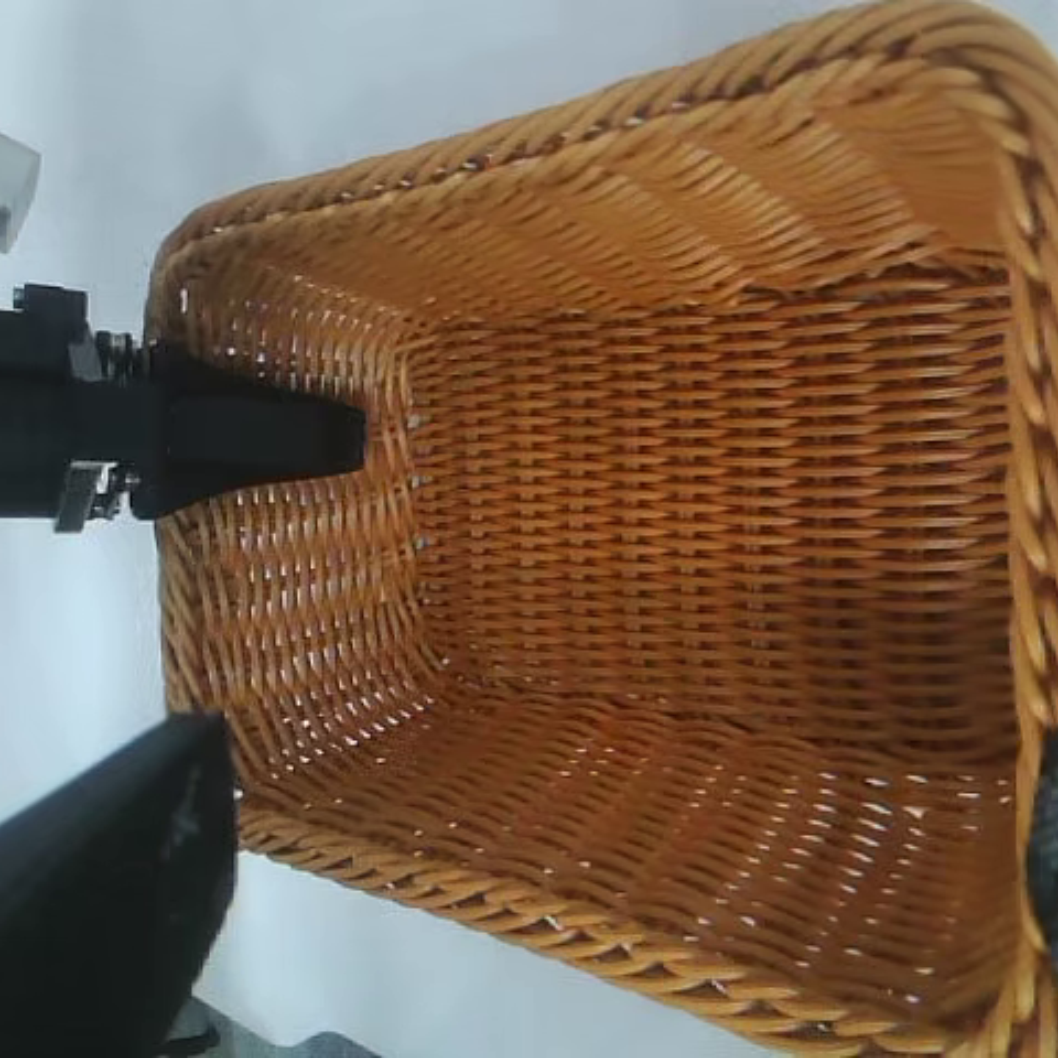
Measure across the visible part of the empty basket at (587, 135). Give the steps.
Physical size ≈ 18.7 cm
Edge pixels: (623, 82), (645, 994)
Size in the image = √((645 − 623)² + (994 − 82)²) = 912 px
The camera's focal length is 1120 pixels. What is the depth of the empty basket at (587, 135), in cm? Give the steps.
Distance from the camera = focal length × physical size ÷ size in the image = 1120 × 18.7 ÷ 912 = 23.0 cm
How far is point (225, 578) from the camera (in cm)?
35.7
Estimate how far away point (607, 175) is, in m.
0.24
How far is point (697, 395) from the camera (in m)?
0.32
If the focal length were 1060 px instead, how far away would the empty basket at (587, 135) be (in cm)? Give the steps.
Distance from the camera = focal length × physical size ÷ size in the image = 1060 × 18.7 ÷ 912 = 21.7 cm
